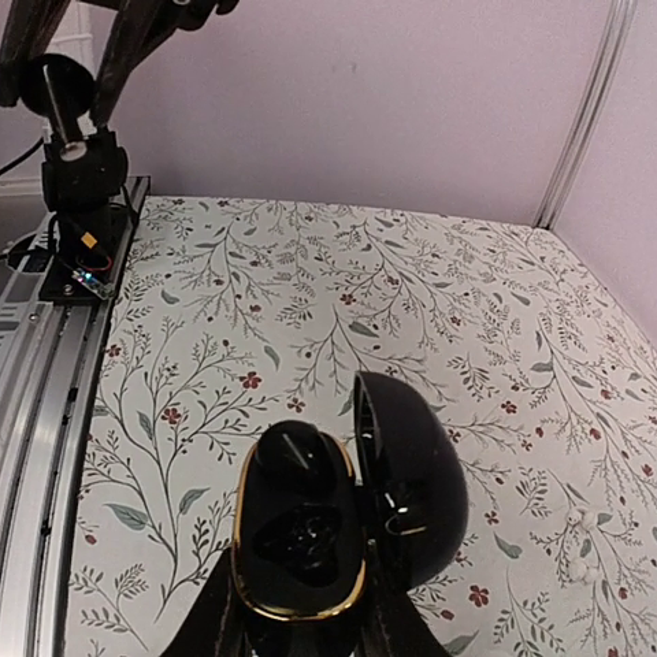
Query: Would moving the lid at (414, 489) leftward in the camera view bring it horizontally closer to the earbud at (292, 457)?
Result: Yes.
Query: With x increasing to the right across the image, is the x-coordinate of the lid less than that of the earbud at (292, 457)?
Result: No.
